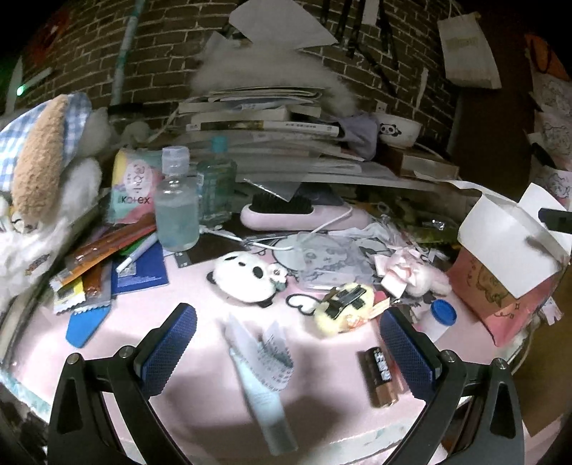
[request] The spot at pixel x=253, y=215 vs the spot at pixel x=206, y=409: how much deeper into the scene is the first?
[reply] Approximately 165 millimeters.
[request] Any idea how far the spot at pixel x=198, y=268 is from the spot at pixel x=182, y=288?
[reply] Approximately 30 millimeters.
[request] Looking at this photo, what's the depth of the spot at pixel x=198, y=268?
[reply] Approximately 203 millimeters.
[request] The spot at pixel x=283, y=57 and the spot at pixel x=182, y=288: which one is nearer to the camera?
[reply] The spot at pixel x=182, y=288.
